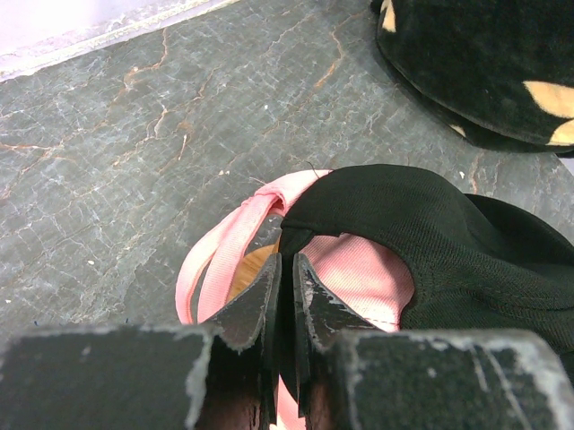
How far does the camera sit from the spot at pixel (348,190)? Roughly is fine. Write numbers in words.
one hundred sixty-seven millimetres
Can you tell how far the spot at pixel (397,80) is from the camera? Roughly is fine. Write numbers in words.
five hundred nineteen millimetres
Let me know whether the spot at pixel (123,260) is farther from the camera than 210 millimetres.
yep
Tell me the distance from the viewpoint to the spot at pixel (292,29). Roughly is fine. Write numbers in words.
four hundred ninety-nine millimetres
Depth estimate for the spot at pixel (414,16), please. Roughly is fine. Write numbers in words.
four hundred twenty-one millimetres
